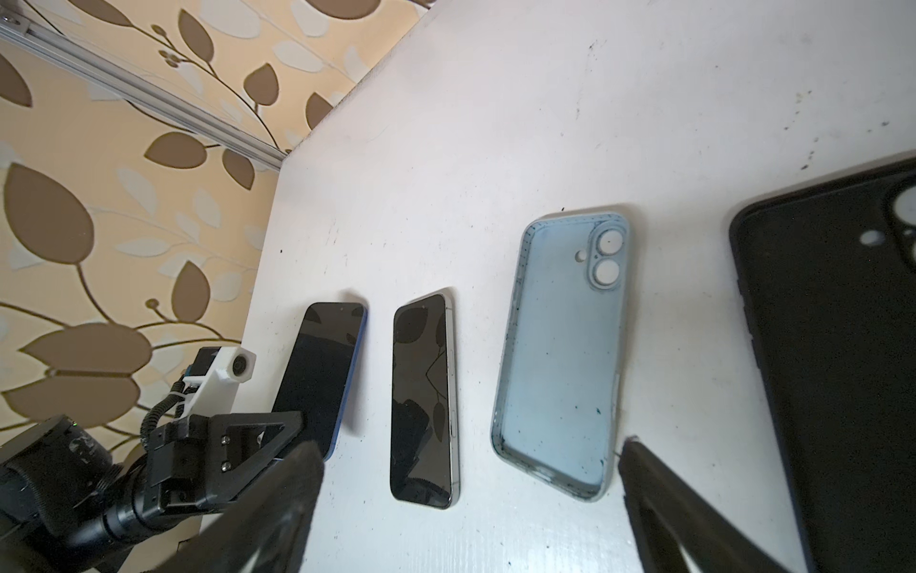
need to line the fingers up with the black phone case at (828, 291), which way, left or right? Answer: right
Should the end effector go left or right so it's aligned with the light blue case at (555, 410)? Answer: right
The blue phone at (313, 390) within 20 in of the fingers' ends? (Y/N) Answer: Y
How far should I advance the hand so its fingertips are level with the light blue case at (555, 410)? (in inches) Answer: about 3.1 in
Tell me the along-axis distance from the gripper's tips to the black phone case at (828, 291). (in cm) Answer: about 5.2 cm
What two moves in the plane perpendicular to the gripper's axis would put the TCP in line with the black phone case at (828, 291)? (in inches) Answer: right 5.8 in / up 1.0 in
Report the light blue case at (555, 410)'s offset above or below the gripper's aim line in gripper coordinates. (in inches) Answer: down 2.6 in
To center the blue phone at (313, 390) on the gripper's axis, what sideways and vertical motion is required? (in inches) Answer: left 6.2 in / down 6.1 in
